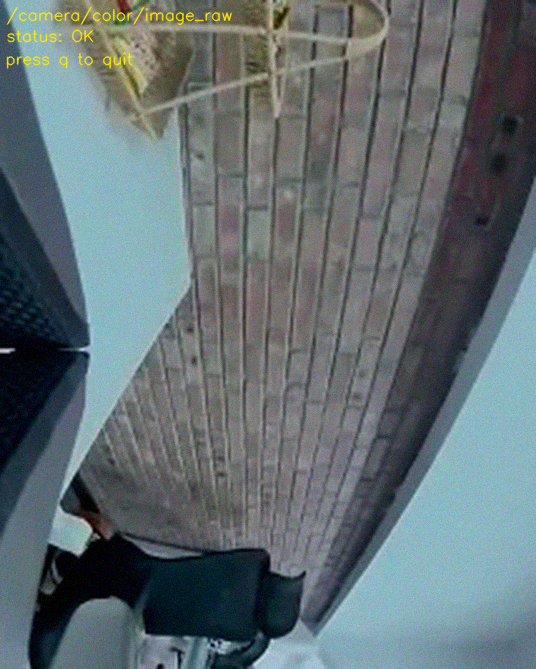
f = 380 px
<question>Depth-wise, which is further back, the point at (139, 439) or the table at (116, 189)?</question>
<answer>The point at (139, 439)</answer>
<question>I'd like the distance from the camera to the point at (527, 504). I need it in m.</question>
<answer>Approximately 1.05 m</answer>
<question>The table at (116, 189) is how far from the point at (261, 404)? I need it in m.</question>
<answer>Approximately 0.77 m</answer>
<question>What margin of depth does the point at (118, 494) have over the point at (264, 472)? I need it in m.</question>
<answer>Approximately 0.31 m</answer>
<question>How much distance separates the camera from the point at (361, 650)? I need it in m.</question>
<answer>Approximately 2.31 m</answer>
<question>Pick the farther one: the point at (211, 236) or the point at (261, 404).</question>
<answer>The point at (261, 404)</answer>
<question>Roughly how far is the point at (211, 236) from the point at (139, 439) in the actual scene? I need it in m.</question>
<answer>Approximately 0.86 m</answer>
